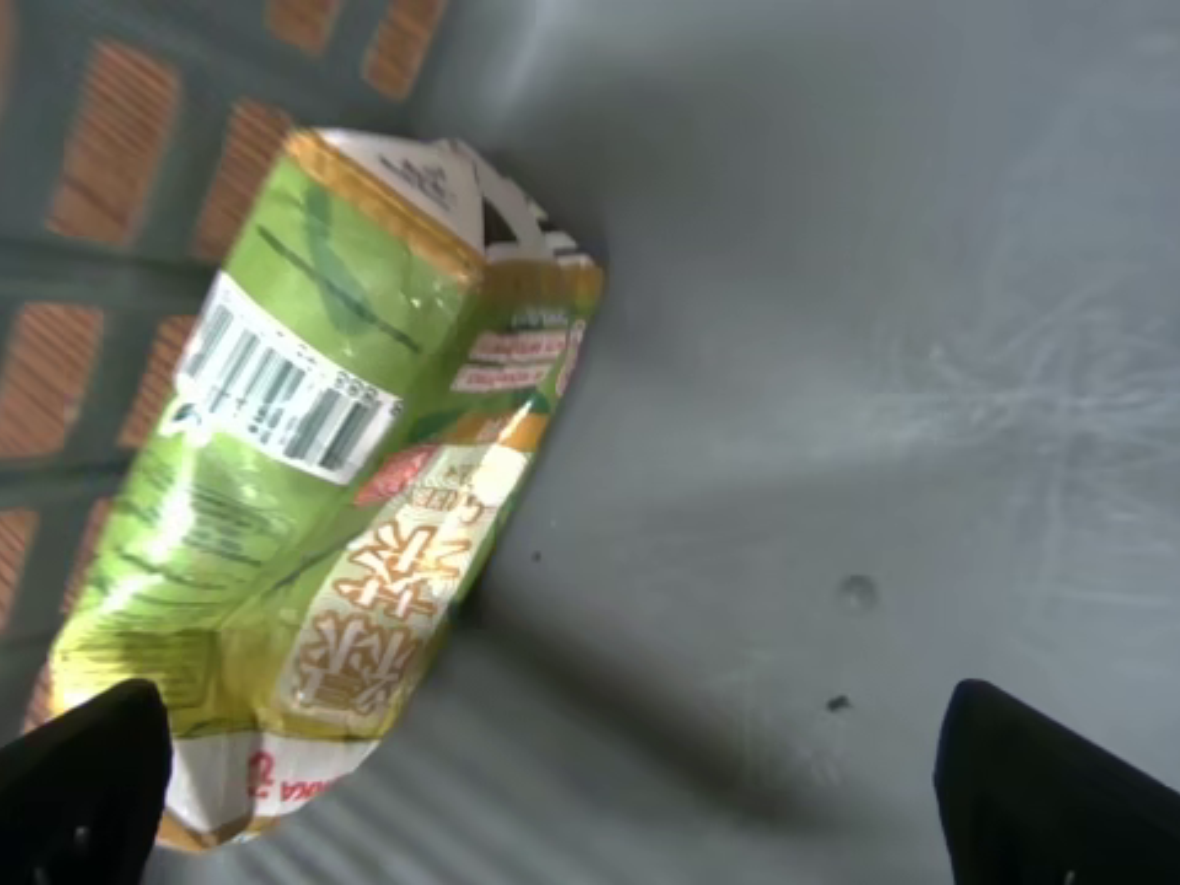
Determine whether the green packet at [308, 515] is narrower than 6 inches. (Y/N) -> Y
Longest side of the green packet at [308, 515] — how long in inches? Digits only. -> 5.2
